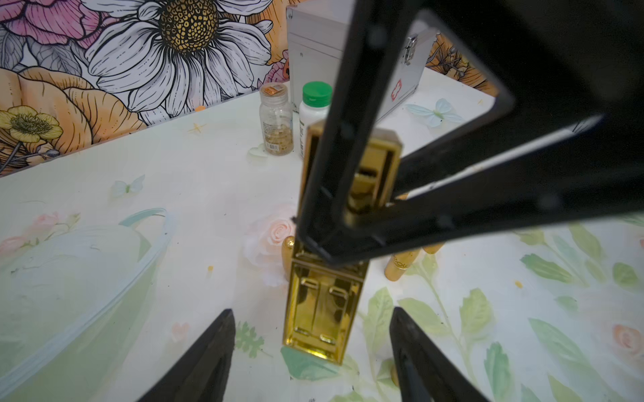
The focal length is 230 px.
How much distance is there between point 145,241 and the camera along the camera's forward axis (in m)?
0.281

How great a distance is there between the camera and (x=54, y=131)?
14.75 inches

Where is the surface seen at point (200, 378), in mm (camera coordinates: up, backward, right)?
(-48, -62, -32)

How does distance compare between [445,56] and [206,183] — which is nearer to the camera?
[206,183]

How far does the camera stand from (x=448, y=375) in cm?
6.3

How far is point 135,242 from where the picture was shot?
27.9 cm

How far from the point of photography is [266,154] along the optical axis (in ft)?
1.258

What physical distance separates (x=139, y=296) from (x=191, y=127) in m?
0.288

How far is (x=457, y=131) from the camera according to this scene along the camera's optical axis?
0.230 feet

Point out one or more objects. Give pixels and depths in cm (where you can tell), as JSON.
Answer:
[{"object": "green-capped white bottle", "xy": [315, 100], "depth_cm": 29.7}, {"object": "clear bottle", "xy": [276, 120]}]

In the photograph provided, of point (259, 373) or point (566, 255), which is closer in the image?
point (259, 373)

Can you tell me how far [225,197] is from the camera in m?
0.325

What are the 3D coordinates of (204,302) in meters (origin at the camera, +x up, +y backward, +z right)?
(-0.106, -0.238, -0.117)

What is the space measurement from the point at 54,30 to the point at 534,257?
69.3 centimetres

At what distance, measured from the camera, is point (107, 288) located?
24.4 cm

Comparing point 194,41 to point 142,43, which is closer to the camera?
point 142,43

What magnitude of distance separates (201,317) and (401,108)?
0.487m

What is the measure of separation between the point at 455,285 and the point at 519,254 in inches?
4.03
